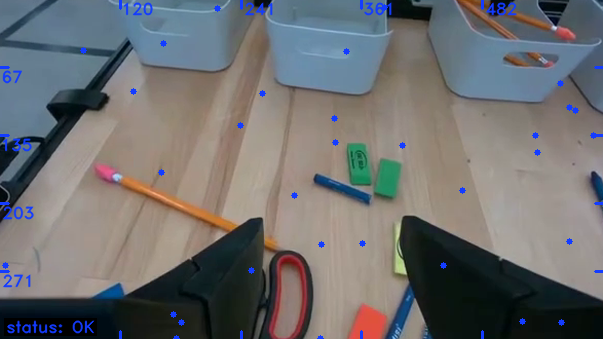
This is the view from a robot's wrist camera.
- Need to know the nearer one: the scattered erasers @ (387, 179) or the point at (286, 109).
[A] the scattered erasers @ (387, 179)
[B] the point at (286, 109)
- A
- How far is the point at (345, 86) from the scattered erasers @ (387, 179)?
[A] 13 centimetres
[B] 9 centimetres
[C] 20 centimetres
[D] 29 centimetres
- A
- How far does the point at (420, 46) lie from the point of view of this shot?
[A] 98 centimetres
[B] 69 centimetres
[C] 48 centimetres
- C
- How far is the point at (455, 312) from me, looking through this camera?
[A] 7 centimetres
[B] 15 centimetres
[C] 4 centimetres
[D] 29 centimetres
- A
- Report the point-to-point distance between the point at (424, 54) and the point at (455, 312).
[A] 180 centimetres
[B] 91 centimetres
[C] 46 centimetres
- C
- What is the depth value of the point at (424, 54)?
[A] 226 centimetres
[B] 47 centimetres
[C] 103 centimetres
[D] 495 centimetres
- B
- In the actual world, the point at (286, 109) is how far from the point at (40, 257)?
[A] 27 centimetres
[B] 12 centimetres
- A
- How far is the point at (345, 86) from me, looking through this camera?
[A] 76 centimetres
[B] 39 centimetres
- B
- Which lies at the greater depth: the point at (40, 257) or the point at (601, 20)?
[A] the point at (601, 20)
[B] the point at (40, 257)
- A
